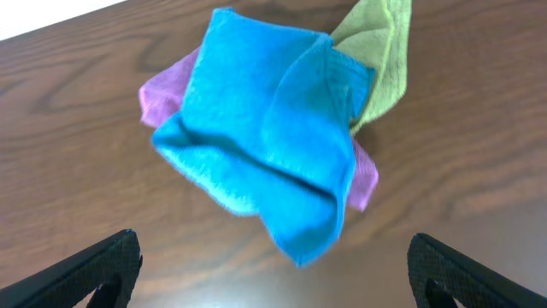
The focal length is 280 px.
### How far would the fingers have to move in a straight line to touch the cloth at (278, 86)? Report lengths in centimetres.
Looks like 15.6 centimetres.

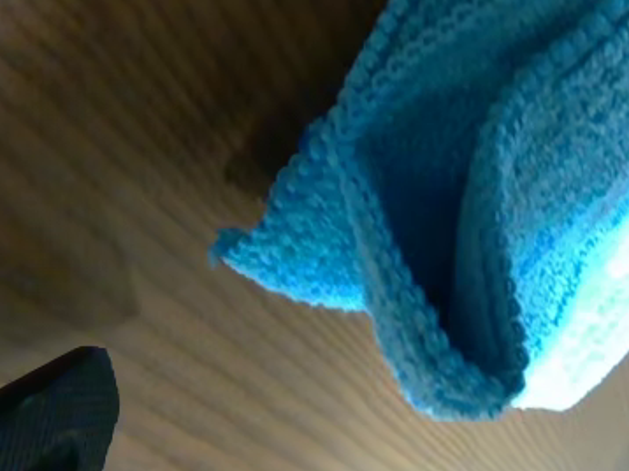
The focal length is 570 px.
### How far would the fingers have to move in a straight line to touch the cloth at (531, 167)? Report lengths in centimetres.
Looks like 4.4 centimetres.

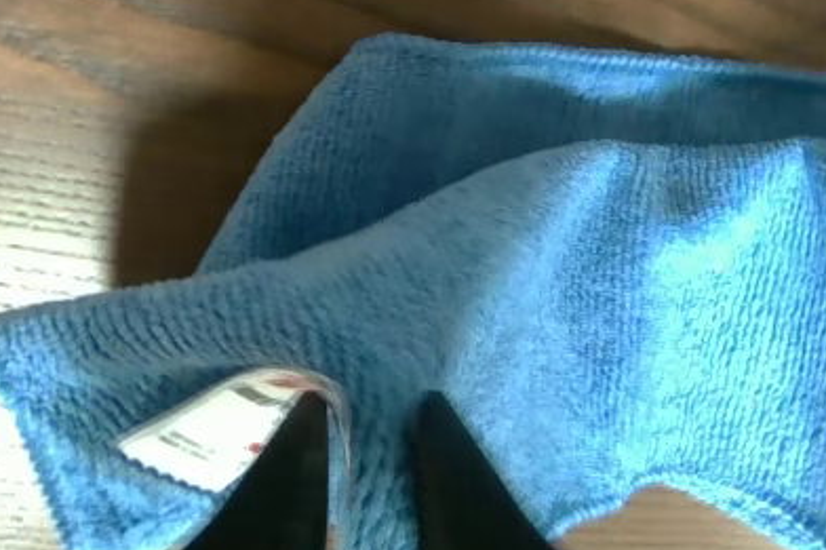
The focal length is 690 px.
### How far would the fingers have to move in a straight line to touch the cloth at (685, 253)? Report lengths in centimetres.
Looks like 10.6 centimetres.

